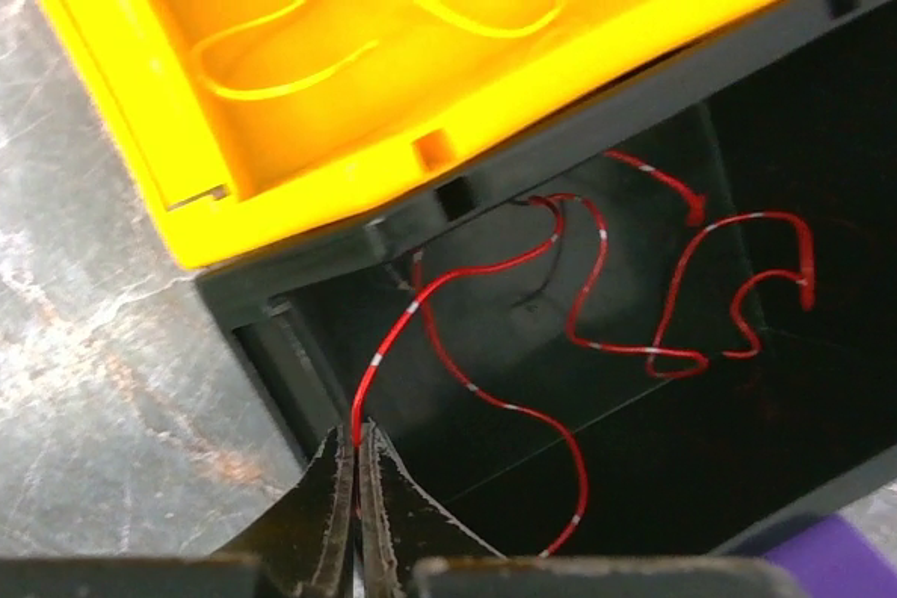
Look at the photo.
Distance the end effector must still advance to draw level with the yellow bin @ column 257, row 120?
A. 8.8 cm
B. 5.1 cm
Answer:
A. 8.8 cm
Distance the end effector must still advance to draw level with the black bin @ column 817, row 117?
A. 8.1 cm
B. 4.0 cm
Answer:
A. 8.1 cm
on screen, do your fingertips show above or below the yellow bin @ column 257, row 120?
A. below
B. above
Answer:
A. below
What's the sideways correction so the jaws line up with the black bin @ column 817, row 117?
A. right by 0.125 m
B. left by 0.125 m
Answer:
A. right by 0.125 m
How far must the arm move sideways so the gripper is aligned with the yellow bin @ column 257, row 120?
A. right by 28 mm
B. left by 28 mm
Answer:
B. left by 28 mm
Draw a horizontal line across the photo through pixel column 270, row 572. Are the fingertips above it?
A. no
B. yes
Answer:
B. yes
